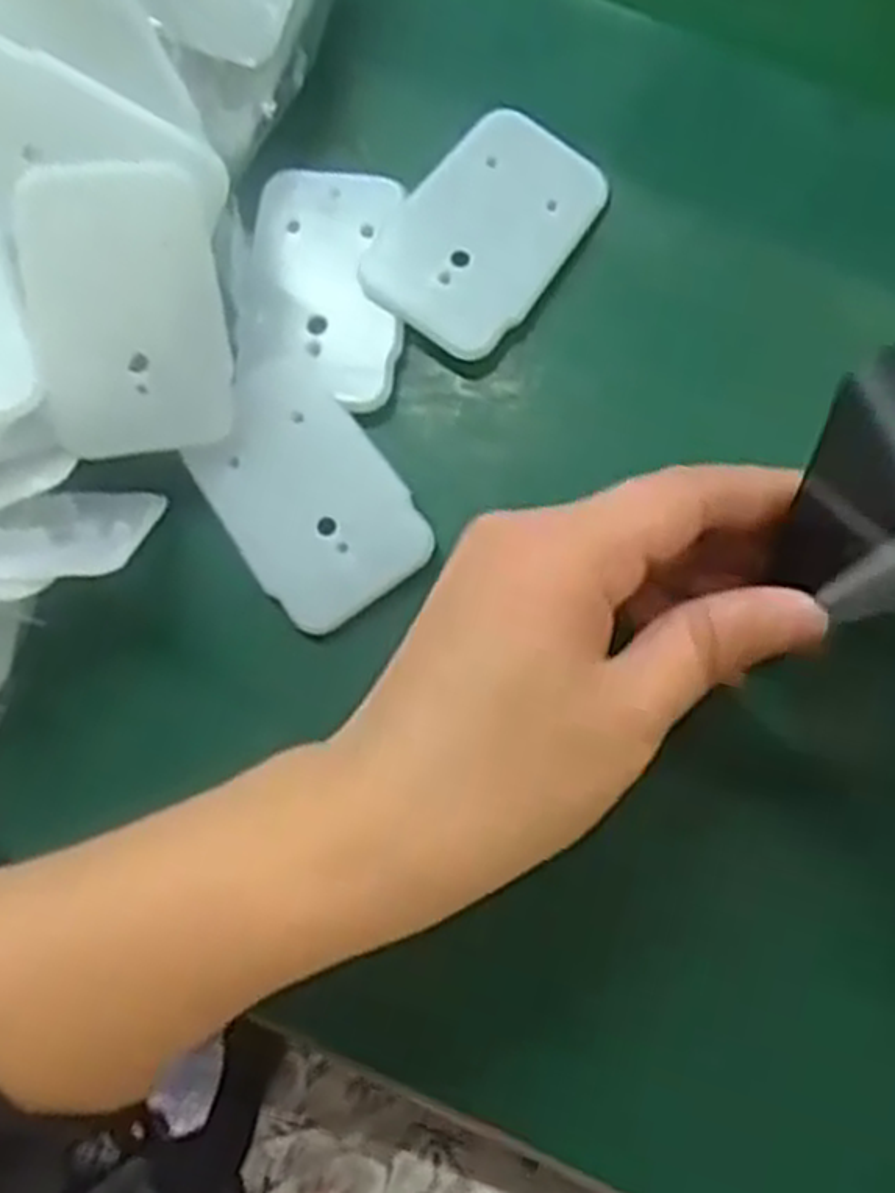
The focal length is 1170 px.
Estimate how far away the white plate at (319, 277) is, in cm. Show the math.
Opposite edges: (358, 174), (351, 413)
Actual size ~ 6.5 cm
Apparent size = sqrt((358 - 351)**2 + (413 - 174)**2) = 239 px
Depth = focal length * actual size / apparent size = 1170 * 6.5 / 239 = 31.8 cm
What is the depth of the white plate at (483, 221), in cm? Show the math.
Opposite edges: (552, 133), (411, 327)
Actual size ~ 6.6 cm
Apparent size = sqrt((552 - 411)**2 + (327 - 133)**2) = 240 px
Depth = focal length * actual size / apparent size = 1170 * 6.6 / 240 = 32.2 cm
